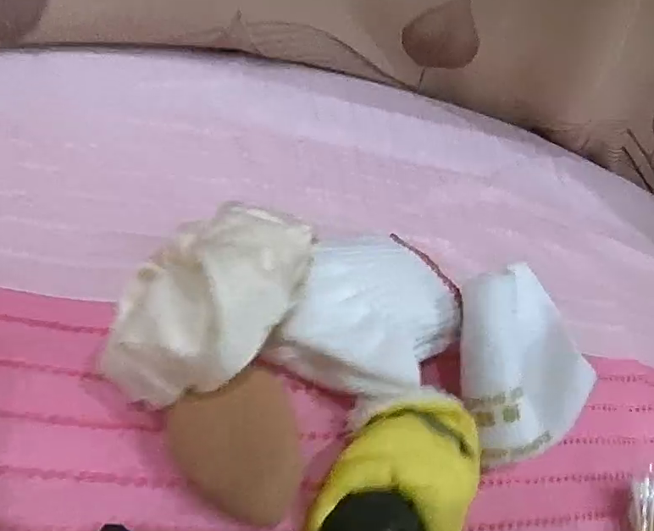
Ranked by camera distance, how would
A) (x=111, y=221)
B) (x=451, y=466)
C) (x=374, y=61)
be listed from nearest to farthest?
(x=451, y=466) → (x=111, y=221) → (x=374, y=61)

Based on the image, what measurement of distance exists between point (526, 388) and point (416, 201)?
0.136 metres

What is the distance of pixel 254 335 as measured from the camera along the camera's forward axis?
140 mm

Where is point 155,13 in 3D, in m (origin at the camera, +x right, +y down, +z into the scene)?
(-0.103, -0.173, 0.302)

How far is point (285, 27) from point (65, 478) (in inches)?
11.88

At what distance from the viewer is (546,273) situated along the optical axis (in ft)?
1.014

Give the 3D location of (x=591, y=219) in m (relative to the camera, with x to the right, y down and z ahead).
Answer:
(0.211, -0.047, 0.380)

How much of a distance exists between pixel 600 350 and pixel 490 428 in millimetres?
137

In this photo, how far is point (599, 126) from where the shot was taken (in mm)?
408

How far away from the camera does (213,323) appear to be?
134 millimetres

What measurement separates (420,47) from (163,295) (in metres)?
0.292

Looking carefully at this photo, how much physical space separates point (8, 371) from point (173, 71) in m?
0.221

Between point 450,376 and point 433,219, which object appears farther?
point 433,219

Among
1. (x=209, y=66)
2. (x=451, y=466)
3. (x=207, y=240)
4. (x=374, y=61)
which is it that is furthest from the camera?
(x=374, y=61)

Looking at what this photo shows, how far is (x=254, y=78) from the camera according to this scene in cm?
32.9

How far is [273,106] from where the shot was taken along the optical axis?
1.031ft

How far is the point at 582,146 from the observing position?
1.397ft

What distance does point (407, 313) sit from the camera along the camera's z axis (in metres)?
0.204

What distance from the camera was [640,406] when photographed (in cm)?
27.3

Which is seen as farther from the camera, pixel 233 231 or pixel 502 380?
pixel 502 380

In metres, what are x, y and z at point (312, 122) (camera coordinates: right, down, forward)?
(-0.007, -0.090, 0.316)

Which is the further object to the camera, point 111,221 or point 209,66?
point 209,66

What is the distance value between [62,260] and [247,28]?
0.686 ft
